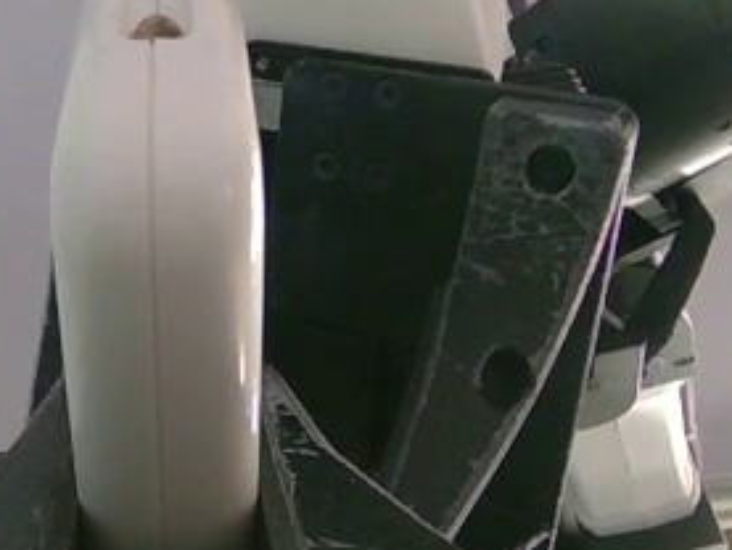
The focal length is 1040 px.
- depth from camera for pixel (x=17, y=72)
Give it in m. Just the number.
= 0.692
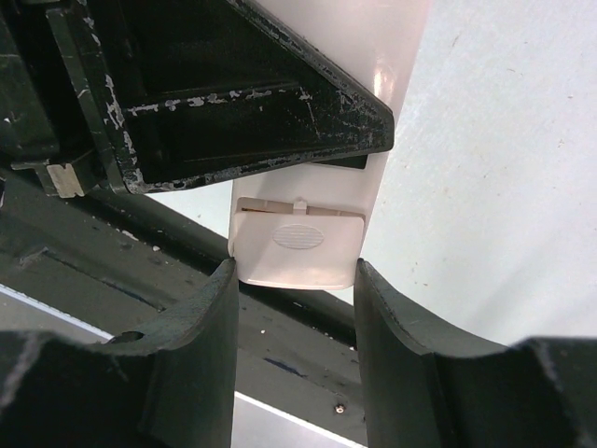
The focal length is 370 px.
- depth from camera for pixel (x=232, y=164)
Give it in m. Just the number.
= 0.116
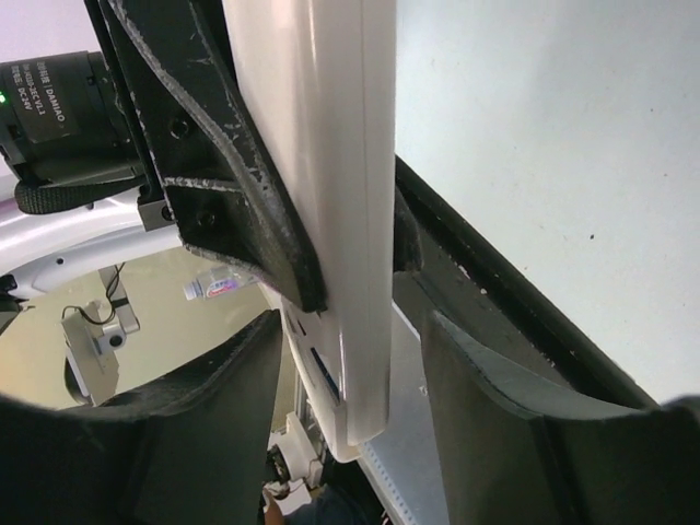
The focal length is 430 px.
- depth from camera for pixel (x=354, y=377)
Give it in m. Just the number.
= 0.102
